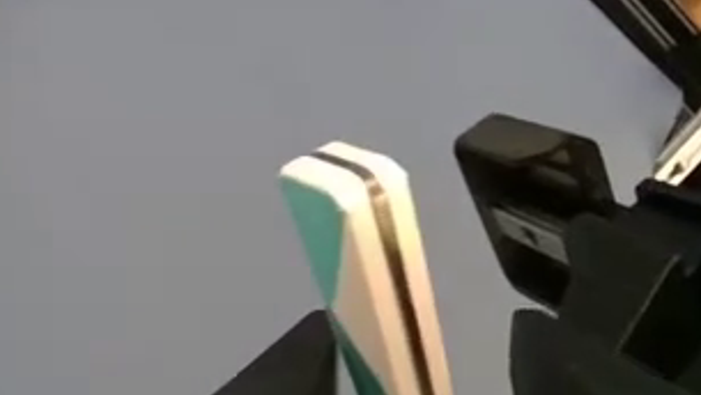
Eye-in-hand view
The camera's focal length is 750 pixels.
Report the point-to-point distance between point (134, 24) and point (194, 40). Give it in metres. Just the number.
0.028
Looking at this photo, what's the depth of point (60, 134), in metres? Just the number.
0.283
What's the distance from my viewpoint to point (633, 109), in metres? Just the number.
0.552
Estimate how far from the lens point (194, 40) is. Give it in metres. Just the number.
0.335
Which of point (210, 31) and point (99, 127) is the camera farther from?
point (210, 31)
